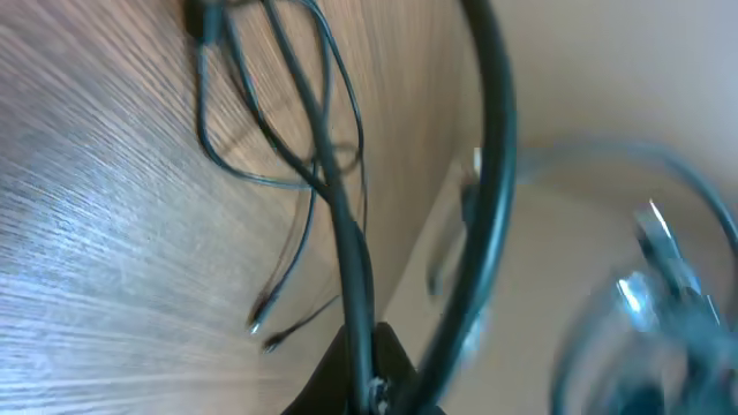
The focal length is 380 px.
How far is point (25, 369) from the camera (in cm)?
14.0
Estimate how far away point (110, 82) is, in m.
0.131
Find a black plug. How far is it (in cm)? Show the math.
Pixel: (205, 35)
Edge pixels: (185, 22), (221, 22)
Apparent span = 221 - 185 = 36 px
Actual span ≈ 1.5 cm
Depth = focal length · actual span / apparent span = 380 · 1.5 / 36 = 15.8 cm
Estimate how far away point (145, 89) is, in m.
0.144
